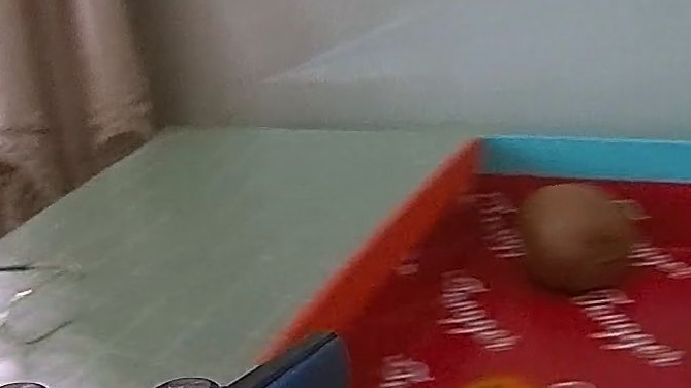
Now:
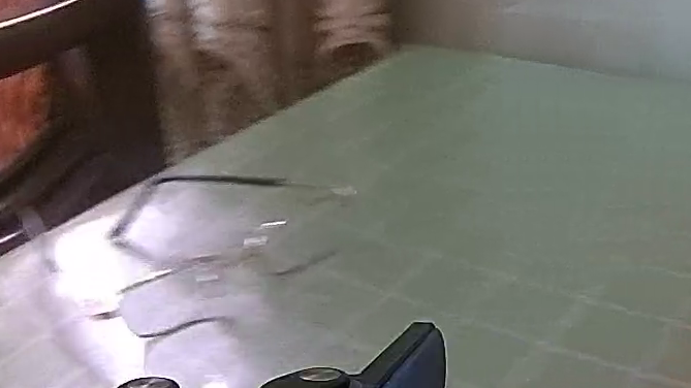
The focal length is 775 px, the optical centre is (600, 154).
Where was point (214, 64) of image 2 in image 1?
[4, 169]
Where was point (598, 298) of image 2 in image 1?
[263, 333]
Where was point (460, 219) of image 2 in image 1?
[171, 279]
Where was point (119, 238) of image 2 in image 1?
out of view
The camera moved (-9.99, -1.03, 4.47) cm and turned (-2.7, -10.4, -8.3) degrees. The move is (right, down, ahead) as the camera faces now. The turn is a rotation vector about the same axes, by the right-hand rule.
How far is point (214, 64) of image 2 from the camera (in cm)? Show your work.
In image 1: (4, 169)
Lens distortion: too large to triangulate
Depth ≈ 56.8 cm
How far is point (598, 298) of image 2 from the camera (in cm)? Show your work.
In image 1: (263, 333)
Lens distortion: too large to triangulate
Depth ≈ 30.1 cm
